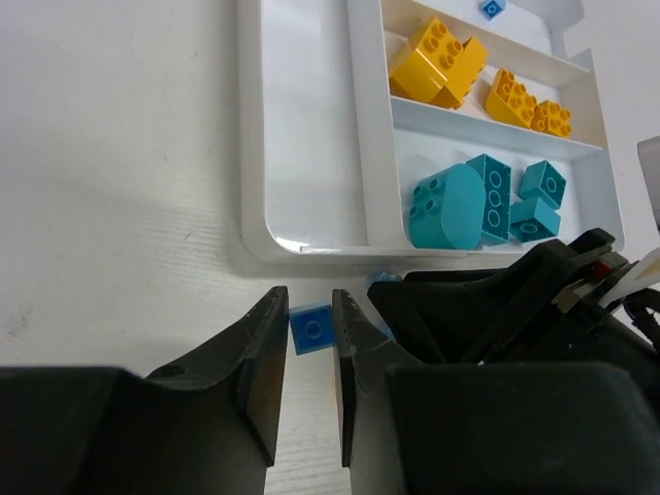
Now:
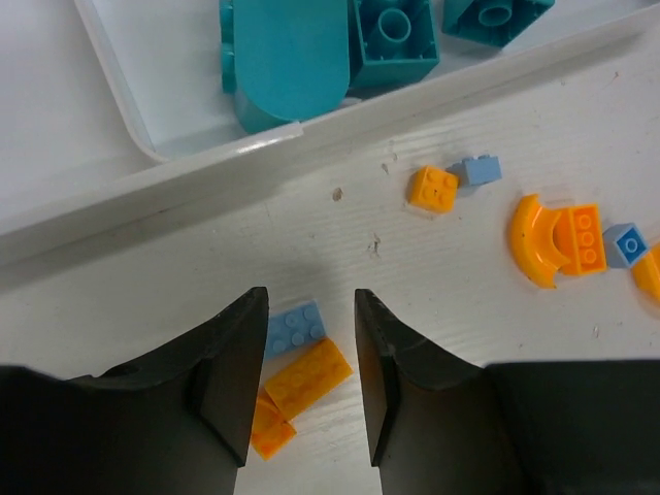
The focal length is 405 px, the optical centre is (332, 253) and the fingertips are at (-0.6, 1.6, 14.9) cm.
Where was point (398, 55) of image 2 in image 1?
[493, 232]
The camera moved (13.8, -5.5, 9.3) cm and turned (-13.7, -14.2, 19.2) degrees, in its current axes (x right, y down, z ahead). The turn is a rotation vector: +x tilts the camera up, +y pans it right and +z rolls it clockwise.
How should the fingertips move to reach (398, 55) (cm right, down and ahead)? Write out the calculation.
Match in image 1: (493, 232)
Lens distortion: small
With the camera's turn undone = (493, 232) rotated by (13.7, 14.2, -19.2) degrees = (600, 39)
Shift in x = 600 - 398 = 202 px
Pixels from centre = 600 - 332 = 268 px
Depth = (focal length · move right - pixels from centre · move ahead) / shift = (405 · 13.8 - 268 · 9.3) / 202 = (5589 - 2492.4) / 202 = 3096.6 / 202 = 15.3 cm
Right of the camera = (x - centre x) · depth / focal length = (398 - 332) · 15.3 / 405 = 2.5 cm
Down from the camera = (y - centre y) · depth / focal length = (55 - 253) · 15.3 / 405 = -7.5 cm
From the fingertips = (right, down, depth) - fingertips = (2.5, -7.5, 15.3) - (-0.6, 1.6, 14.9) = (3.1, -9.1, 0.4) cm
Between the fingers? no
